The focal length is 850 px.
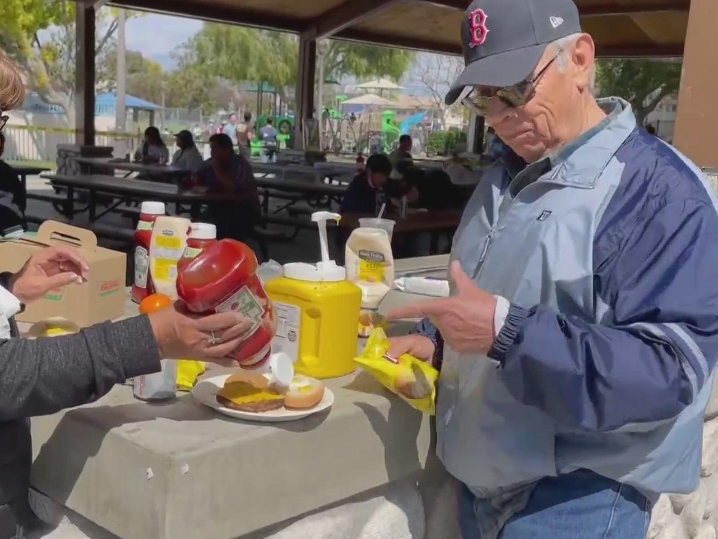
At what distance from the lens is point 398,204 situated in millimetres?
7115

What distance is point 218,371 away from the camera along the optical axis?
1952mm

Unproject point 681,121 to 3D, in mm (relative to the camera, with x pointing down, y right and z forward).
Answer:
(-533, 1160, 3140)

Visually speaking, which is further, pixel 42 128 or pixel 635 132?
pixel 42 128

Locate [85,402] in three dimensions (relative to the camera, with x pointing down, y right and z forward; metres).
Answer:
(0.21, -0.42, 1.28)

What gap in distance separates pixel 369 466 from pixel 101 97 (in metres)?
46.2

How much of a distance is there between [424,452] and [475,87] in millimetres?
805

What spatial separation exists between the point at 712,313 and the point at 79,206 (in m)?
11.5

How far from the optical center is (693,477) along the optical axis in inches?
67.7

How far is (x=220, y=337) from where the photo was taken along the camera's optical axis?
1.34 m

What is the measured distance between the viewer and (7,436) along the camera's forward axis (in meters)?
1.37

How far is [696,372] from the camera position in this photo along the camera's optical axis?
4.67 ft

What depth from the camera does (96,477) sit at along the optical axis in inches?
58.0

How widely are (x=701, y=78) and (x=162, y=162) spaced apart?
1113cm

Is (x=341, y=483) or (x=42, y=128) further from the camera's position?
(x=42, y=128)

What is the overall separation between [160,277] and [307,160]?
1333cm

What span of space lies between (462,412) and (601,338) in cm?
44

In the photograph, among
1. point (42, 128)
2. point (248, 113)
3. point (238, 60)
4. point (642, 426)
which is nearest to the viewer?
point (642, 426)

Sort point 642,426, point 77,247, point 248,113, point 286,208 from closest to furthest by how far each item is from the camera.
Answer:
point 642,426
point 77,247
point 286,208
point 248,113

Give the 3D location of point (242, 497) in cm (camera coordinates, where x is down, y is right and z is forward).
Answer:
(39, -20, 146)

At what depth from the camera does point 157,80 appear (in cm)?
5849

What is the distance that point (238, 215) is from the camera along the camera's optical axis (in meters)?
7.82

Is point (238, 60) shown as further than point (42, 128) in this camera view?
Yes
